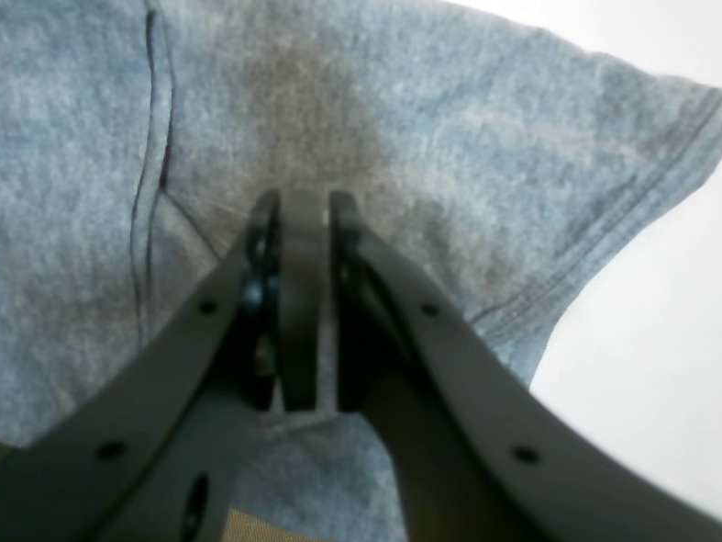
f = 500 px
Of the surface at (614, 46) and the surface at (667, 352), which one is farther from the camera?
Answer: the surface at (667, 352)
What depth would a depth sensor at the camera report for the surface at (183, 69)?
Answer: approximately 160 mm
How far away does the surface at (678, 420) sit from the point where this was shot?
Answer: approximately 228 mm
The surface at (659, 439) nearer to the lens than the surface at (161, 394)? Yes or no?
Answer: no
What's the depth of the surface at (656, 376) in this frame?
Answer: approximately 222 mm
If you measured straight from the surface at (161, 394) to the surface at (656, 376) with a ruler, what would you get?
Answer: approximately 219 mm
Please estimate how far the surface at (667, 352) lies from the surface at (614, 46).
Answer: approximately 123 mm
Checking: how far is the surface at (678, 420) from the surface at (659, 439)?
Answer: approximately 12 mm
